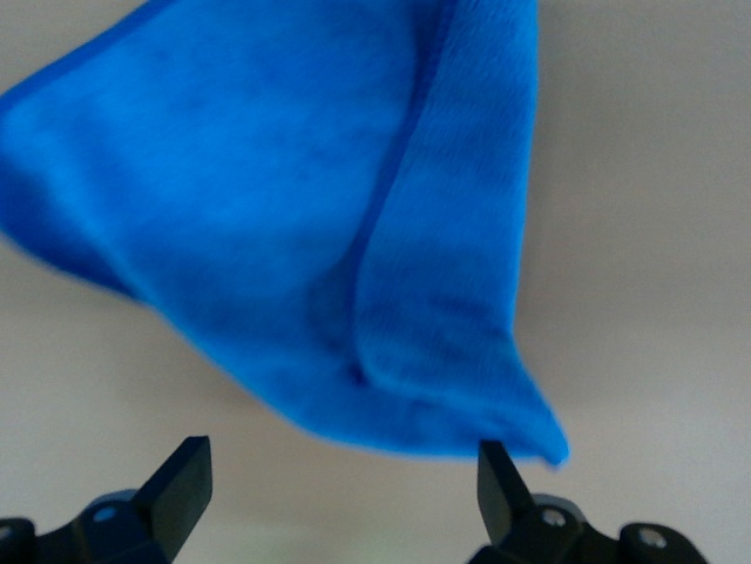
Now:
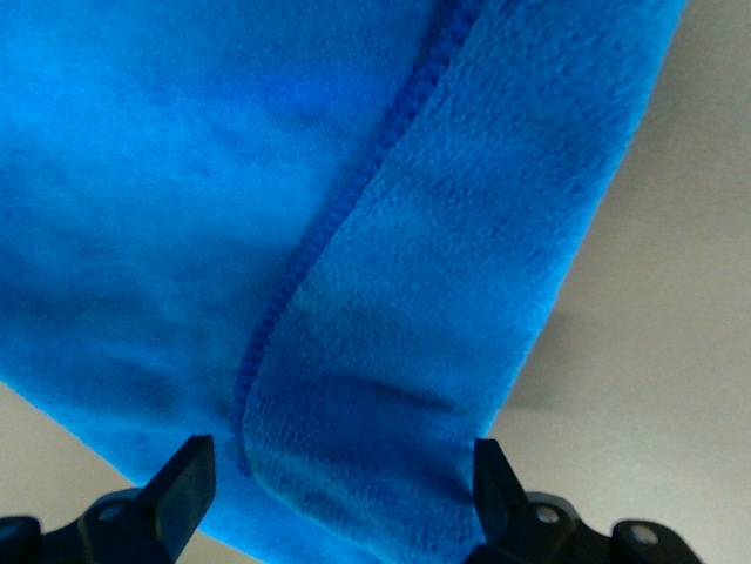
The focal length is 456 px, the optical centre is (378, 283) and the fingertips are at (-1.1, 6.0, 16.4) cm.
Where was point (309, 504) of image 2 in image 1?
[405, 374]
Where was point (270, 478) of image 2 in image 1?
[377, 362]
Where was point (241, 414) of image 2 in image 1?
[350, 327]
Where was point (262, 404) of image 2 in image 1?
[363, 315]
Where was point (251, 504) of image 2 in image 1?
[364, 405]
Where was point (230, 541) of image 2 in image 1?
[355, 437]
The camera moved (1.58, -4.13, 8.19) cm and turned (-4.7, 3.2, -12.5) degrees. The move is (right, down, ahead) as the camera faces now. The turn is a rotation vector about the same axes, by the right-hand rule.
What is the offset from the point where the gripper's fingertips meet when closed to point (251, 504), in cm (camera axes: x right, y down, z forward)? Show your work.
Same point in image 1: (364, 405)
Lens distortion: small
Corrected for the turn = (364, 405) rotated by (4.7, -3.2, 12.5) degrees = (317, 358)
Disparity in y = 358 - 504 = -146 px
Pixels from centre = 358 - 283 = 75 px
Depth = (focal length · move down - pixels from centre · move ahead) / disparity = (456 · (-4.13) - 75 · 8.19) / (-146) = (-1883.28 - 614.25) / (-146) = -2497.53 / (-146) = 17.1 cm
Right of the camera = (x - centre x) · depth / focal length = (251 - 378) · 17.1 / 456 = -4.8 cm
Down from the camera = (y - centre y) · depth / focal length = (504 - 283) · 17.1 / 456 = 8.3 cm
From the fingertips = (right, down, depth) - fingertips = (-4.8, 8.3, 17.1) - (-1.1, 6.0, 16.4) = (-3.7, 2.3, 0.7) cm
Between the fingers? no
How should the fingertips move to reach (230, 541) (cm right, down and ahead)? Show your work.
Same point in image 1: (355, 437)
Lens distortion: small
Corrected for the turn = (355, 437) rotated by (4.7, -3.2, 12.5) degrees = (302, 386)
Disparity in y = 386 - 541 = -155 px
Pixels from centre = 386 - 283 = 103 px
Depth = (focal length · move down - pixels from centre · move ahead) / disparity = (456 · (-4.13) - 103 · 8.19) / (-155) = (-1883.28 - 843.57) / (-155) = -2726.85 / (-155) = 17.6 cm
Right of the camera ≈ -5.8 cm
Down from the camera ≈ 10.1 cm
From the fingertips = (right, down, depth) - fingertips = (-5.8, 10.1, 17.6) - (-1.1, 6.0, 16.4) = (-4.7, 4.1, 1.2) cm
Between the fingers? no
